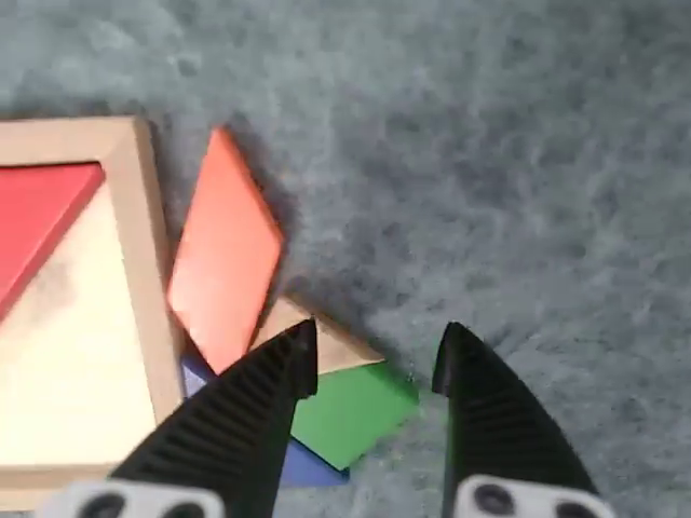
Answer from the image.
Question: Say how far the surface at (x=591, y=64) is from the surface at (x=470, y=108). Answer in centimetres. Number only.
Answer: 2.9

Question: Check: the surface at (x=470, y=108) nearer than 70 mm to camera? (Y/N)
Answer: N

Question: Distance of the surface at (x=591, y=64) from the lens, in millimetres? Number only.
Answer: 117

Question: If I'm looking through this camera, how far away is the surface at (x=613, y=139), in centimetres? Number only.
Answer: 12.3

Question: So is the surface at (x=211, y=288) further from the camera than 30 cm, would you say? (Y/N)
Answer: N

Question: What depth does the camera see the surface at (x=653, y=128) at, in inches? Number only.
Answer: 4.8

